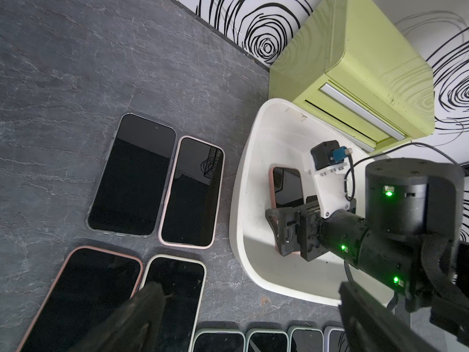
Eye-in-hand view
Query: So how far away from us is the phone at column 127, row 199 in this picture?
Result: ~24.5 cm.
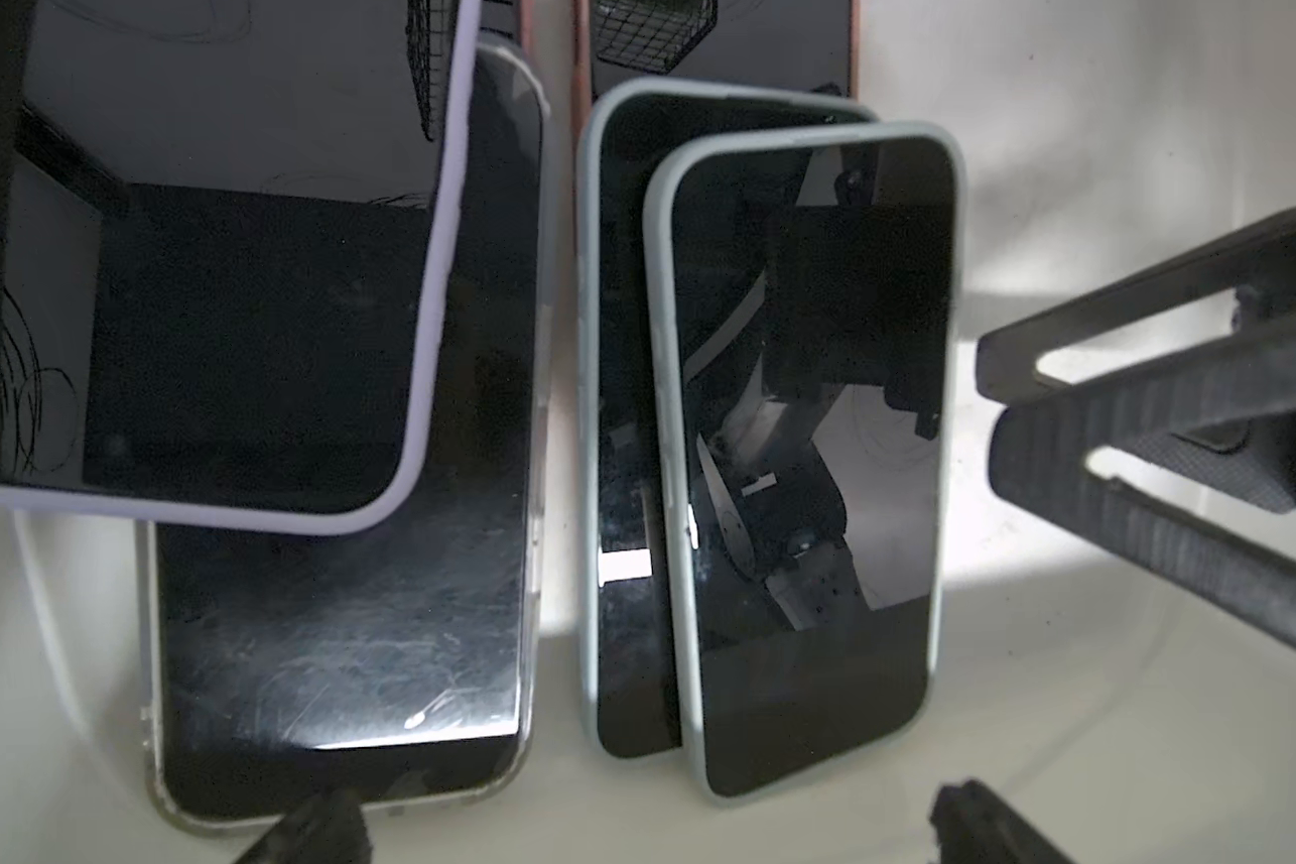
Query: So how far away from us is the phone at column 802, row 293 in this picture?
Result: ~14.9 cm.
